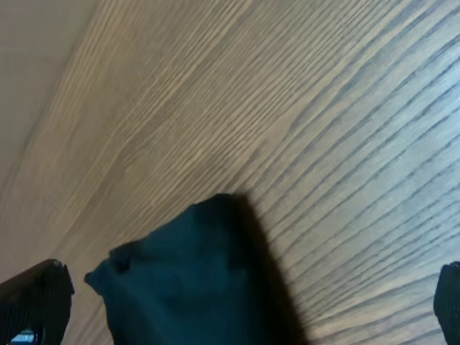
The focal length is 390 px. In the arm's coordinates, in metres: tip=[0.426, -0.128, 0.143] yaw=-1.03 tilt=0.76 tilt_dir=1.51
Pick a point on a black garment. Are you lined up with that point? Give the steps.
Black garment: pixel (188, 285)
Going straight down, the gripper lands at: (425, 196)
Offset right in the image ~ -0.147 m
Offset up in the image ~ -0.076 m
Image right, in the arm's axes = (cos(yaw), sin(yaw)) = (cos(-1.03), sin(-1.03)) = (0.515, -0.857)
Image up, in the arm's axes = (-sin(yaw), cos(yaw)) = (0.857, 0.515)
Move = offset right * image right + offset up * image up = -0.147 * (0.515, -0.857) + (-0.076) * (0.857, 0.515) = (-0.141, 0.087) m
Target = tip + move = (0.426, -0.128) + (-0.141, 0.087) = (0.285, -0.041) m
Length of the move = sqrt((-0.141)**2 + 0.087**2) = 0.166 m
Lined up (within 0.02 m)? 0.166 >= 0.02, so no
